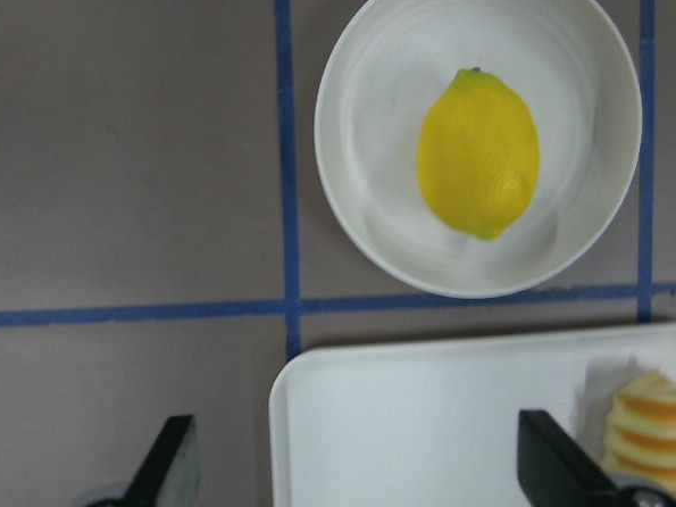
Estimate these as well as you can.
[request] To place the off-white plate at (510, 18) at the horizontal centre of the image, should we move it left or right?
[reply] Left
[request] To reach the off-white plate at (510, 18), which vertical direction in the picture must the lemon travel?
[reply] Up
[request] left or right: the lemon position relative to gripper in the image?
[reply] Right
